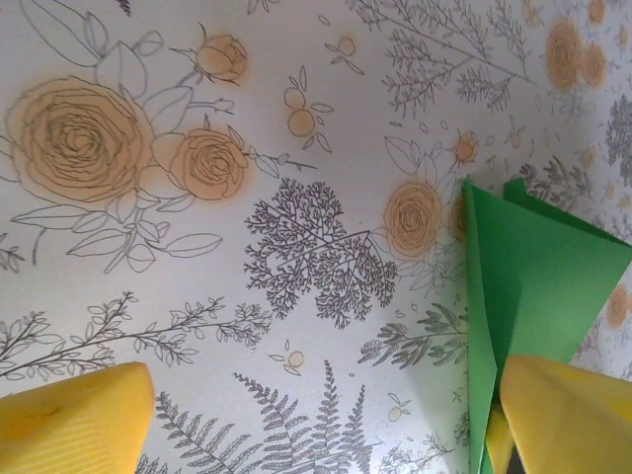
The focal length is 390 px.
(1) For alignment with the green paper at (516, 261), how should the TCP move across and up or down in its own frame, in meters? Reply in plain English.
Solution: Move 0.105 m to the right and 0.030 m down.
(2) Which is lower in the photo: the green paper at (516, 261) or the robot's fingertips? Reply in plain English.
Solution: The robot's fingertips are lower in the photo.
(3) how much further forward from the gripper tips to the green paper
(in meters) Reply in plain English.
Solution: 0.112 m forward.
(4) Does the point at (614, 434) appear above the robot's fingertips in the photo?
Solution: No.
